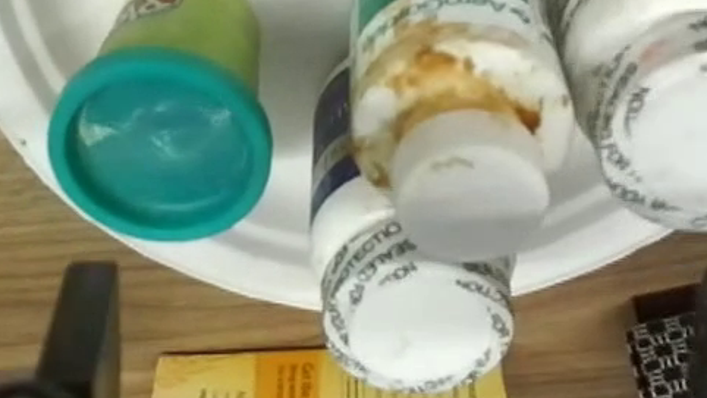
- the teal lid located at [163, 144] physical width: 50 mm.
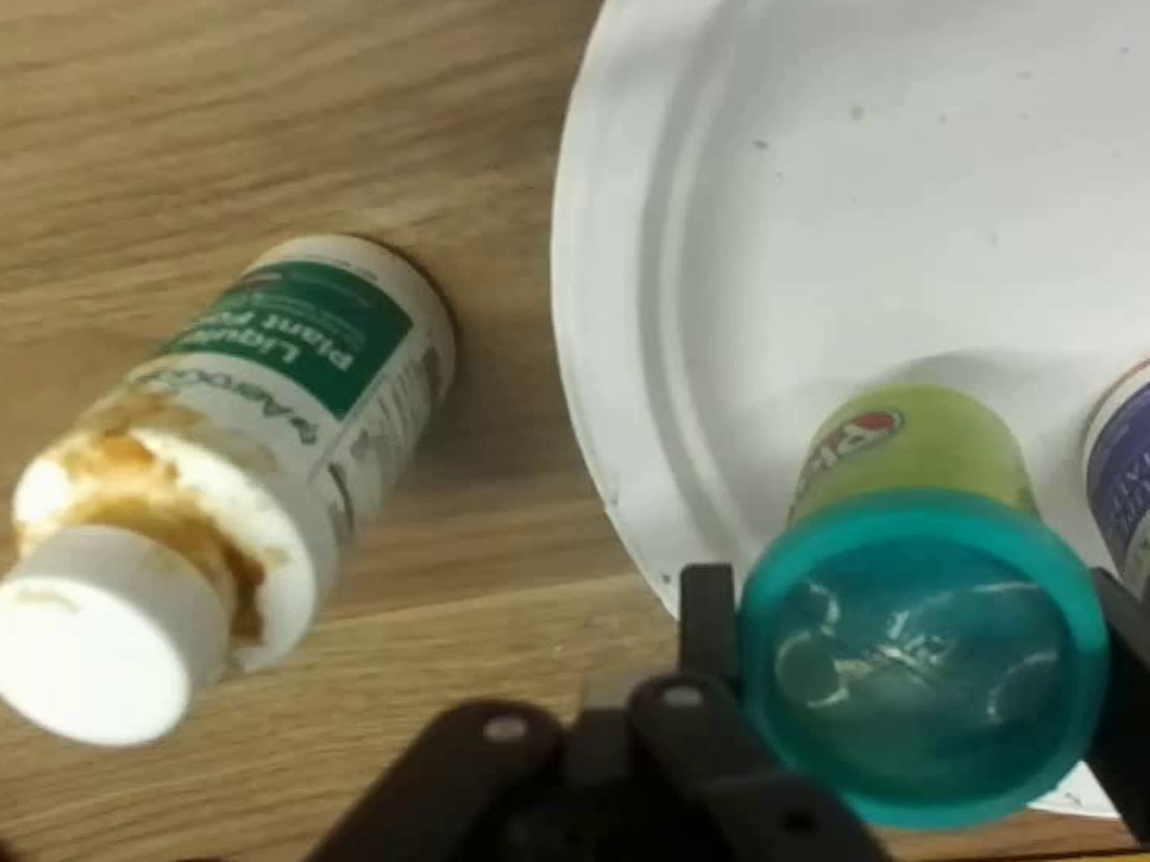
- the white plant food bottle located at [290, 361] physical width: 41 mm.
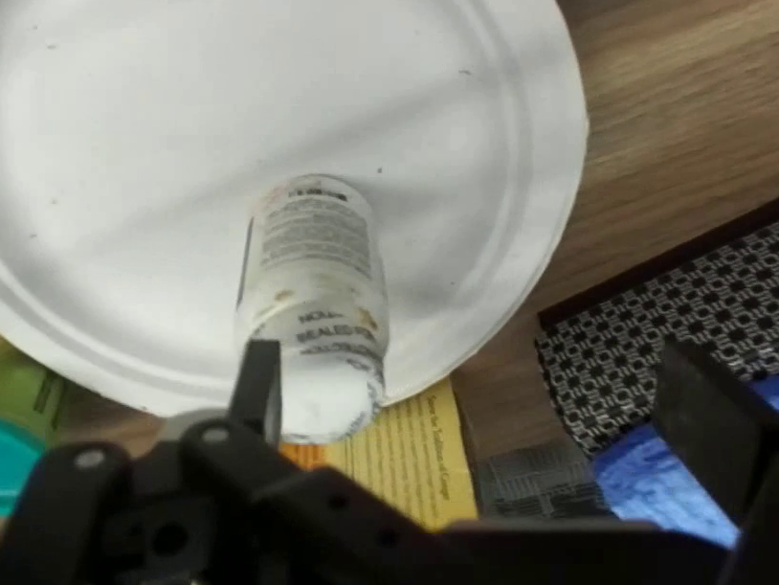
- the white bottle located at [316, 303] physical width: 43 mm.
